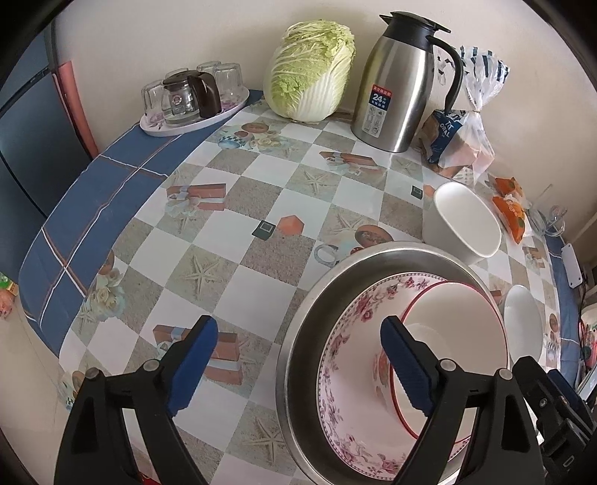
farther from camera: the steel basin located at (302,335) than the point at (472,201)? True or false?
false
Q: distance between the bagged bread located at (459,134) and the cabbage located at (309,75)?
The Euclidean distance from the bagged bread located at (459,134) to the cabbage located at (309,75) measures 10.4 in.
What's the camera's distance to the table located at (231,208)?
The table located at (231,208) is at a depth of 10.9 in.
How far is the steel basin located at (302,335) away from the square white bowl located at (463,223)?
The Euclidean distance from the steel basin located at (302,335) to the square white bowl located at (463,223) measures 11.4 in.
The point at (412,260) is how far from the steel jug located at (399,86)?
The straight-line distance between the steel jug located at (399,86) and the point at (412,260) is 11.6 in.
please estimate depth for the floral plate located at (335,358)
The distance from the camera to the floral plate located at (335,358) comes out to 6.2 in.
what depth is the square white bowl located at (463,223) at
The image puts the square white bowl located at (463,223) at a depth of 10.7 in.
